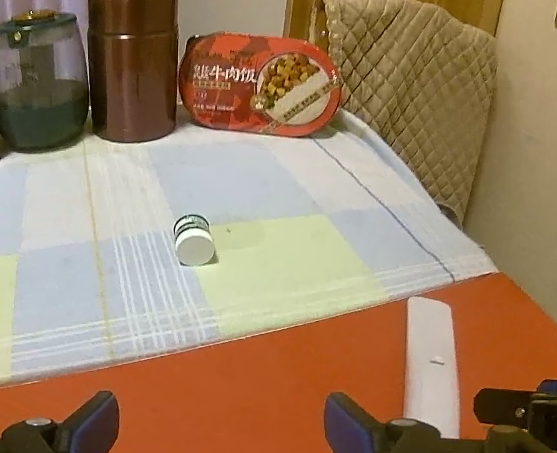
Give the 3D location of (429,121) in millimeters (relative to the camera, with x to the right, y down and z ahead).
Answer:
(280, -198, 820)

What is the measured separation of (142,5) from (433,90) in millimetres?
531

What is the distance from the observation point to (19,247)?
0.37m

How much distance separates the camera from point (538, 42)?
793mm

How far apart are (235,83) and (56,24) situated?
0.786 feet

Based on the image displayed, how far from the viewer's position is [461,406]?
0.954 ft

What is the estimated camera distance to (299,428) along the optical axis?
265 mm

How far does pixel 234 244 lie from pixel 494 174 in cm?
77.7

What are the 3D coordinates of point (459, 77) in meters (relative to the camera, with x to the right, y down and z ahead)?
(0.344, -0.286, 0.804)

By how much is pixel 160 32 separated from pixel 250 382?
0.42 m

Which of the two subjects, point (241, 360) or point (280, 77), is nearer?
point (241, 360)

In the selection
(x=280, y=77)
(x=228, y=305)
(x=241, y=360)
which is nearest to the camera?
(x=241, y=360)

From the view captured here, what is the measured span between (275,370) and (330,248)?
15.4cm

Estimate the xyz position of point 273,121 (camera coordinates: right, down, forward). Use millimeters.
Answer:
(-5, -140, 610)

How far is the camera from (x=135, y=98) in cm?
53.6

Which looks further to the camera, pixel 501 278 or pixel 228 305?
pixel 501 278

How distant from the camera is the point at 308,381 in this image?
0.30 metres

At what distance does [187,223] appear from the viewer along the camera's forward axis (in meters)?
0.38

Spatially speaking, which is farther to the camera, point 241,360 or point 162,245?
point 162,245

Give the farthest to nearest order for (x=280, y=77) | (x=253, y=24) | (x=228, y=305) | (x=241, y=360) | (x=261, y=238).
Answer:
1. (x=253, y=24)
2. (x=280, y=77)
3. (x=261, y=238)
4. (x=228, y=305)
5. (x=241, y=360)

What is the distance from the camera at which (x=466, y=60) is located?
0.79 meters

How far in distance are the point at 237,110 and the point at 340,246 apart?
0.27m

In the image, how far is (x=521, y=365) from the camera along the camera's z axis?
1.089 feet
